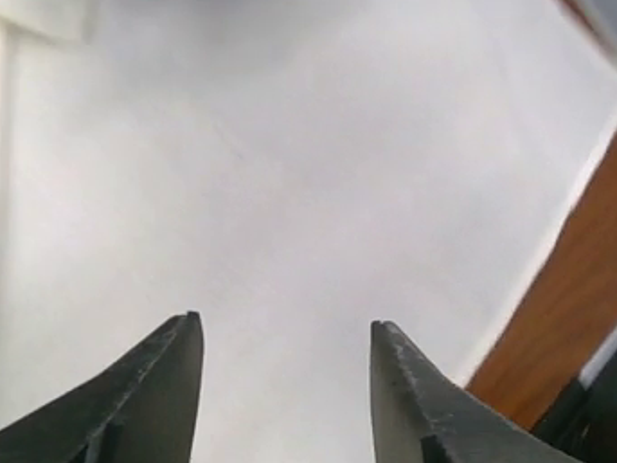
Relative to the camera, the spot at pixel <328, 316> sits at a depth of 382 millimeters.
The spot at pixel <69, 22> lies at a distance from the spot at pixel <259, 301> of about 175 millimeters.
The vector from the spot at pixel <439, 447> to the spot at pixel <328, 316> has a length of 300 millimeters.
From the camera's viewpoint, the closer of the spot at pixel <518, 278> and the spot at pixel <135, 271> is the spot at pixel <135, 271>.
